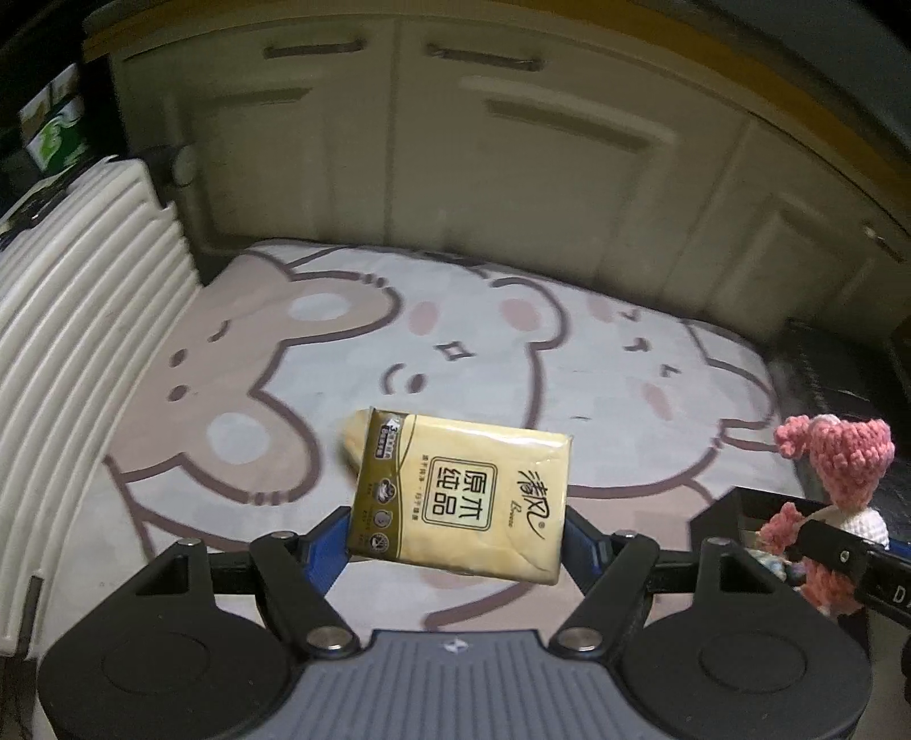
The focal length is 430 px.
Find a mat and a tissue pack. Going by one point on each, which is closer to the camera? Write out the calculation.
Mat: pixel (598, 364), depth ≈ 42.7 cm
Tissue pack: pixel (461, 492), depth ≈ 13.5 cm
Comparison: 13.5 < 42.7
Closer: tissue pack
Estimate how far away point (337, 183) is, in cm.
42.1
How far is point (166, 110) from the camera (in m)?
0.316
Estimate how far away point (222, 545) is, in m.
0.279
